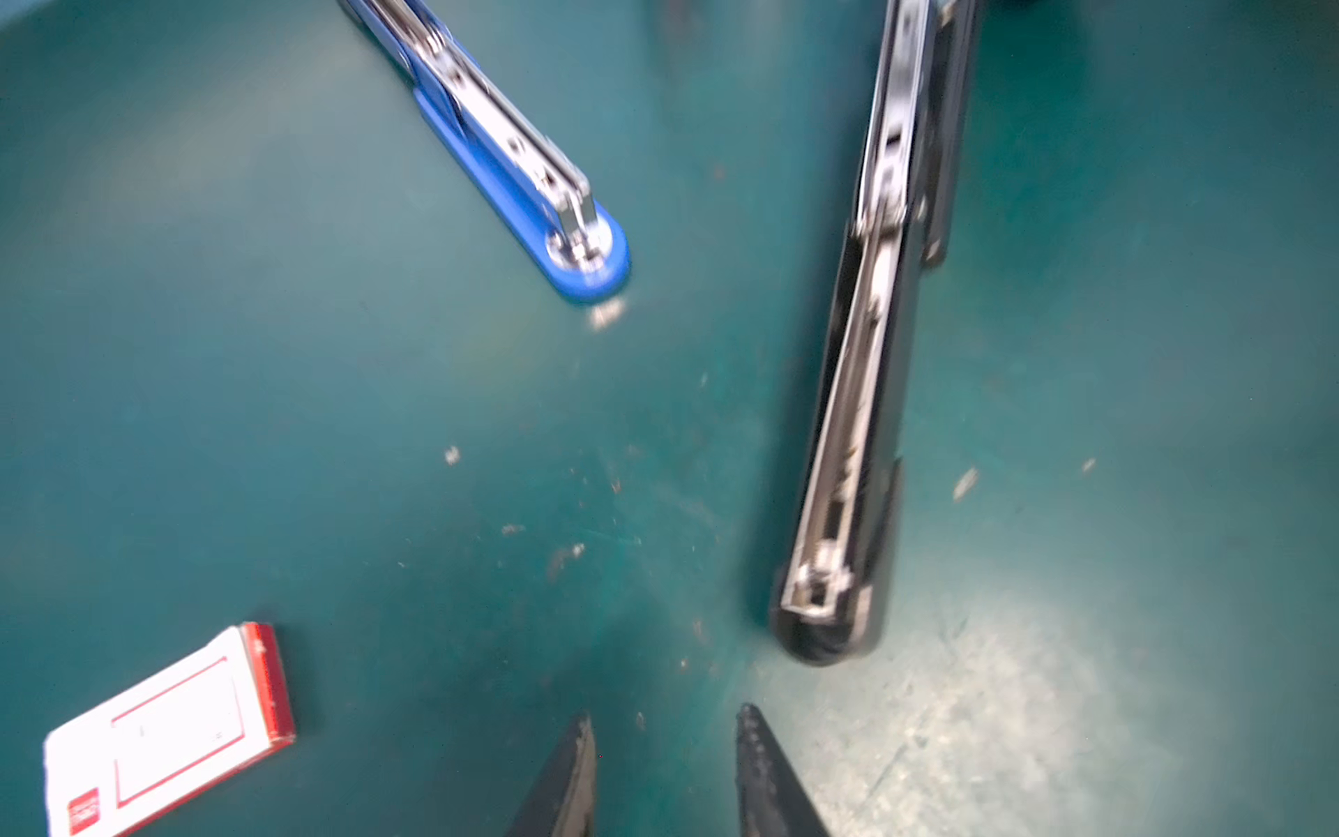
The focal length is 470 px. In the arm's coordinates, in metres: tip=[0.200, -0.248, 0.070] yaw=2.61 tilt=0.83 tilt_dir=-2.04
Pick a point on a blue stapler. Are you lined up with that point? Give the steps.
Blue stapler: pixel (537, 190)
Where the gripper would land if lowered straight down: (670, 689)
Offset right in the image ≈ -0.047 m
Offset up in the image ≈ 0.165 m
Image right, in the arm's axes = (cos(yaw), sin(yaw)) = (cos(2.61), sin(2.61)) = (-0.862, 0.507)
Image up, in the arm's axes = (-sin(yaw), cos(yaw)) = (-0.507, -0.862)
Move = offset right × image right + offset up × image up = -0.047 × (-0.862, 0.507) + 0.165 × (-0.507, -0.862) = (-0.043, -0.166) m
New position = tip + move = (0.200, -0.248) + (-0.043, -0.166) = (0.157, -0.414) m
Distance to move = √((-0.043)² + (-0.166)²) = 0.171 m
Lined up (within 0.02 m)? 0.171 ≥ 0.02, so no
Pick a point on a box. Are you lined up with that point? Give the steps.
Box: pixel (192, 725)
Where the gripper would land if lowered straight down: (670, 689)
Offset right in the image ≈ -0.150 m
Offset up in the image ≈ -0.008 m
Image right, in the arm's axes = (cos(yaw), sin(yaw)) = (cos(2.61), sin(2.61)) = (-0.862, 0.507)
Image up, in the arm's axes = (-sin(yaw), cos(yaw)) = (-0.507, -0.862)
Move = offset right × image right + offset up × image up = -0.150 × (-0.862, 0.507) + (-0.008) × (-0.507, -0.862) = (0.133, -0.069) m
New position = tip + move = (0.200, -0.248) + (0.133, -0.069) = (0.333, -0.317) m
Distance to move = √(0.133² + (-0.069)²) = 0.150 m
Lined up (within 0.02 m)? 0.150 ≥ 0.02, so no
